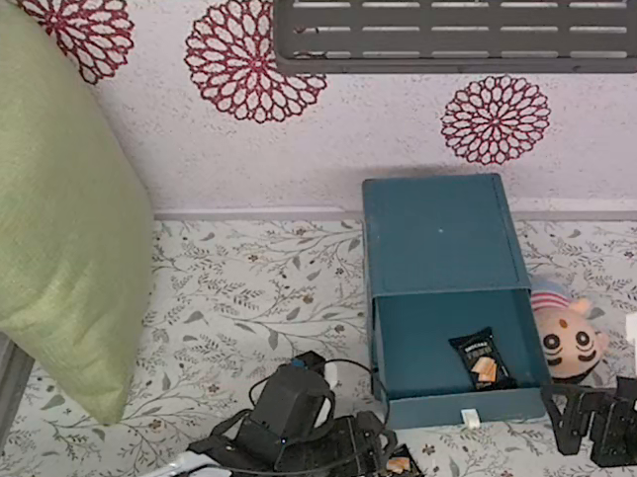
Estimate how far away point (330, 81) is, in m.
1.094
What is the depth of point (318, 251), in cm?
119.8
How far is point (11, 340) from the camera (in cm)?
88.5
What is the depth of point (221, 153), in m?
1.186
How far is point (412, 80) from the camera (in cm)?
110.6
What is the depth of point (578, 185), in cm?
125.7
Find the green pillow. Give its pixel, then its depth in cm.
(57, 260), 85.8 cm
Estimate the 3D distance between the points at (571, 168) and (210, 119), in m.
0.594
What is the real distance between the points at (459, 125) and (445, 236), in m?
0.318
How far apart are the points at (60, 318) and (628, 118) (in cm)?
87.7
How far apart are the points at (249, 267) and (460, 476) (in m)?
0.478
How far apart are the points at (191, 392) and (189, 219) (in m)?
0.341
